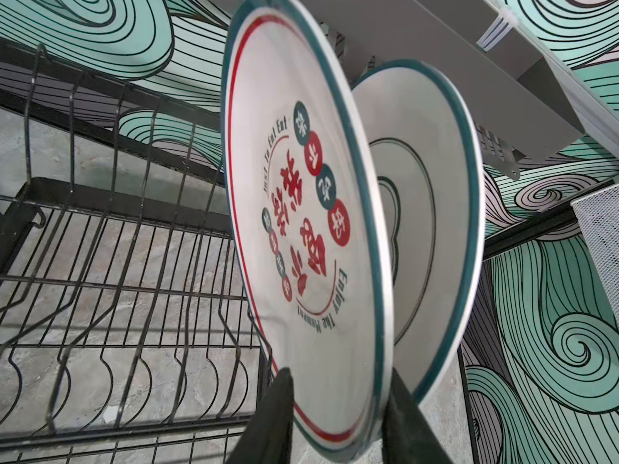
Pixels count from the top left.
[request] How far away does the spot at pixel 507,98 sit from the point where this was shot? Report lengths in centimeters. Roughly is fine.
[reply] 19 cm.
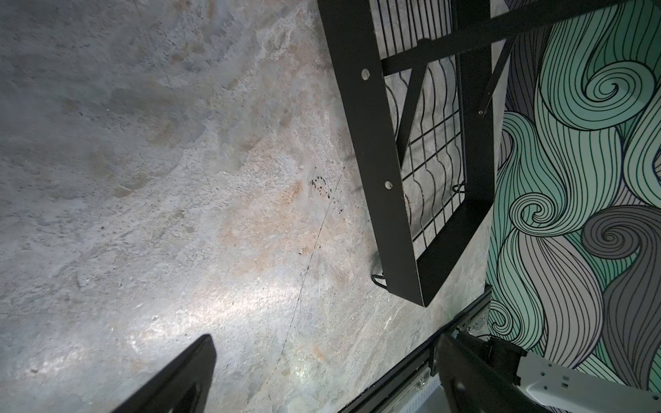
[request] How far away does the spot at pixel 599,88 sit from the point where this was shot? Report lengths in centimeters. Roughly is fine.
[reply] 55 cm.
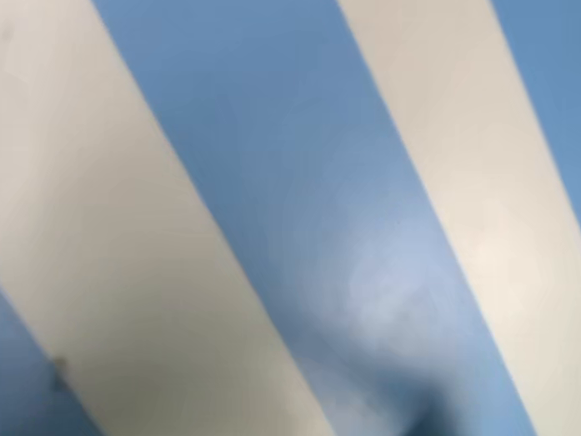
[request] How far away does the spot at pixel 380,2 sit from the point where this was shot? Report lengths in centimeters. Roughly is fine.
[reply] 9 cm.
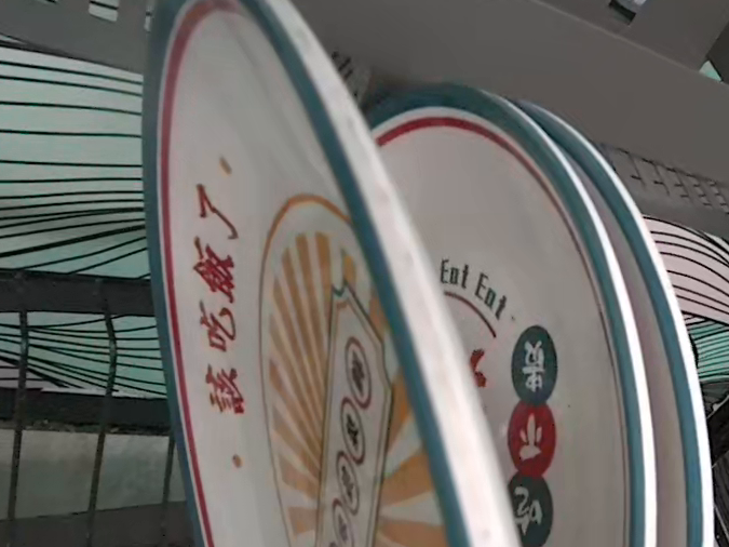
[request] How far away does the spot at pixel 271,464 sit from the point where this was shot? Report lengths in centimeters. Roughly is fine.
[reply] 18 cm.
